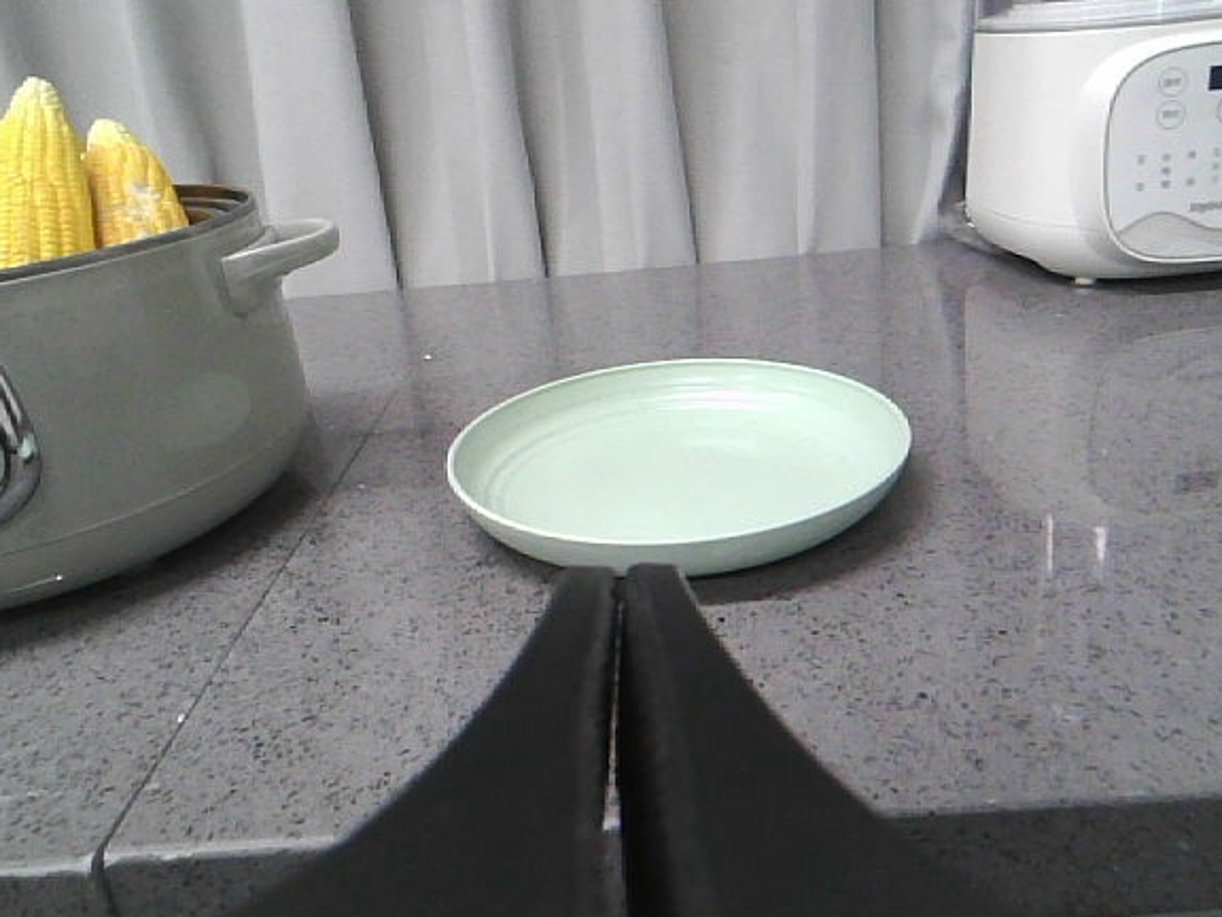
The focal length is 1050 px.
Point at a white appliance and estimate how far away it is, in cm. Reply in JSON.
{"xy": [1138, 52], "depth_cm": 62.5}
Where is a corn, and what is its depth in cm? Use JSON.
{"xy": [134, 192], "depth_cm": 50.5}
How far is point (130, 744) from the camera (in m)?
0.33
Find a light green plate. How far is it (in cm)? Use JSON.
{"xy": [699, 465], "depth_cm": 47.5}
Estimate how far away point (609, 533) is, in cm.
42.1
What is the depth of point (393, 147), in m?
0.86
